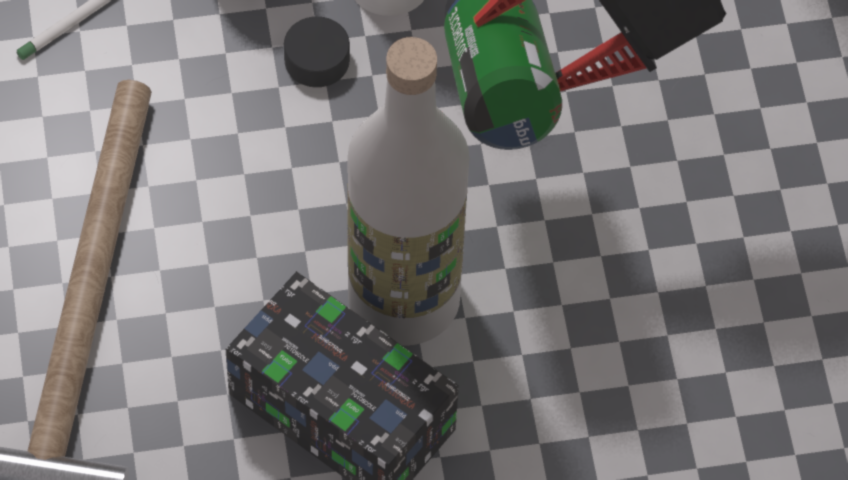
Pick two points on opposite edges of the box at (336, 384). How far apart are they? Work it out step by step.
Actual span ≈ 14.9 cm
Opposite edges: (250, 322), (433, 455)
Apparent span = √((433 - 250)² + (455 - 322)²) = 226 px
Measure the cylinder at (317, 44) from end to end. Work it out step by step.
Actual span ≈ 5.1 cm
Opposite edges: (317, 16), (317, 87)
Apparent span = 87 - 16 = 71 px
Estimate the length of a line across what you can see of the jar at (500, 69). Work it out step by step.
Actual span ≈ 6.2 cm
Opposite edges: (456, 80), (550, 58)
Apparent span = √((550 - 456)² + (80 - 58)²) = 97 px
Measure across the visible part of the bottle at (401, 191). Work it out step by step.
Actual span ≈ 7.4 cm
Opposite edges: (348, 191), (466, 191)
Apparent span = 466 - 348 = 118 px
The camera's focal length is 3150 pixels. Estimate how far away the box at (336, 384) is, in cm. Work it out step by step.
Distance from the camera = focal length × actual span / apparent span = 3150 × 14.9 / 226 = 207.7 cm
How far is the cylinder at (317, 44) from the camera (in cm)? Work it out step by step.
Distance from the camera = focal length × actual span / apparent span = 3150 × 5.1 / 71 = 226.3 cm
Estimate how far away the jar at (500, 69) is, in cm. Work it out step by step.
Distance from the camera = focal length × actual span / apparent span = 3150 × 6.2 / 97 = 201.3 cm
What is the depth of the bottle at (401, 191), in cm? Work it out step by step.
Distance from the camera = focal length × actual span / apparent span = 3150 × 7.4 / 118 = 197.5 cm
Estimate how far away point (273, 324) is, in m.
2.039
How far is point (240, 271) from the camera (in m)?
2.134
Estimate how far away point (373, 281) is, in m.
2.043
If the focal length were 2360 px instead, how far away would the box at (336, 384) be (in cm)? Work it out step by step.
Distance from the camera = focal length × actual span / apparent span = 2360 × 14.9 / 226 = 155.6 cm
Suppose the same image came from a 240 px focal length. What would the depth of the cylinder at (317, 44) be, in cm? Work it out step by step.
Distance from the camera = focal length × actual span / apparent span = 240 × 5.1 / 71 = 17.2 cm
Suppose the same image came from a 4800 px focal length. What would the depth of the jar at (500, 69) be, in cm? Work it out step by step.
Distance from the camera = focal length × actual span / apparent span = 4800 × 6.2 / 97 = 306.8 cm
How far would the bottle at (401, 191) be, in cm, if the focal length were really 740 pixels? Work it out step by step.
Distance from the camera = focal length × actual span / apparent span = 740 × 7.4 / 118 = 46.4 cm
